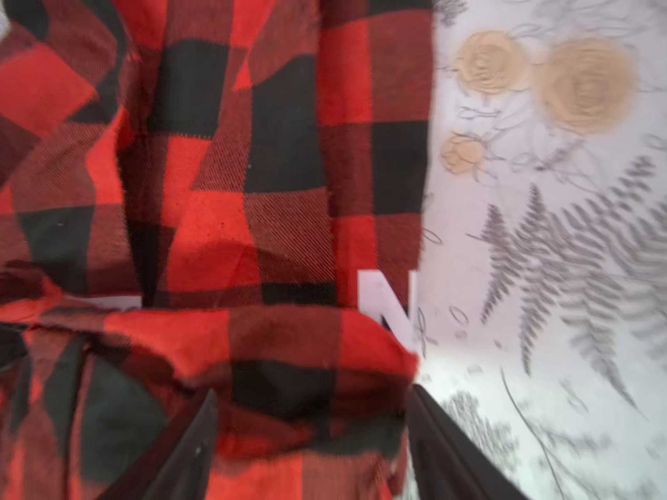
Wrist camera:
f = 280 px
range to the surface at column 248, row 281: 12 centimeters
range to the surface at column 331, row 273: 12 centimeters
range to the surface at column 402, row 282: 13 centimeters
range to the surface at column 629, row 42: 13 centimeters
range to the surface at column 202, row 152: 12 centimeters
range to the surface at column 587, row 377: 13 centimeters
